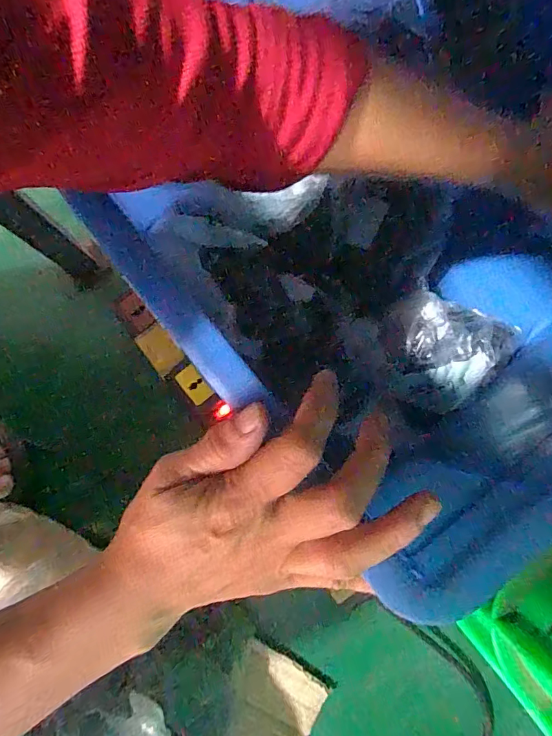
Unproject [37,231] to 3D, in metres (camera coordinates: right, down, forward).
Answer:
(-0.227, -0.130, 0.424)

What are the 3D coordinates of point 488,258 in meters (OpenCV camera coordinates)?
(0.242, -0.125, 0.507)

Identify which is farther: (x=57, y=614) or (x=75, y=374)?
(x=75, y=374)

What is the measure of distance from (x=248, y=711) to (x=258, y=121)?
515mm

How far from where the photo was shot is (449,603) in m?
0.194

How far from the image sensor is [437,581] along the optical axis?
7.97 inches

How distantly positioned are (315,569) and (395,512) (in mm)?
43

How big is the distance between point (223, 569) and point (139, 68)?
8.22 inches

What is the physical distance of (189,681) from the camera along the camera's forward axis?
0.393m

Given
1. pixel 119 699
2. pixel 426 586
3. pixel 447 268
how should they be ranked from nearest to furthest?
pixel 426 586, pixel 119 699, pixel 447 268

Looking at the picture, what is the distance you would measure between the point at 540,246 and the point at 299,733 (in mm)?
563

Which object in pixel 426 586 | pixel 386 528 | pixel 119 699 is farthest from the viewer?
pixel 119 699

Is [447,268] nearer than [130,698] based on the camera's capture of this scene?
No

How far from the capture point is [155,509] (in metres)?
0.194

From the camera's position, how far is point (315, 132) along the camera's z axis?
0.222 m

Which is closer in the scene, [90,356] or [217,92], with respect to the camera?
[217,92]

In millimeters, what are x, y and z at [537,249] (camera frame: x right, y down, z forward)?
(285, -129, 486)

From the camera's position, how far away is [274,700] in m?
0.450

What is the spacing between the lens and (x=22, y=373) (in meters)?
0.515

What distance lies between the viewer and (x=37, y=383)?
20.36 inches

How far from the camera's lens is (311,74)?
0.201m

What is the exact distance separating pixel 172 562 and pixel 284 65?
22.7 centimetres

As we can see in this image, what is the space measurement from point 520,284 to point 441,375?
15.2 cm
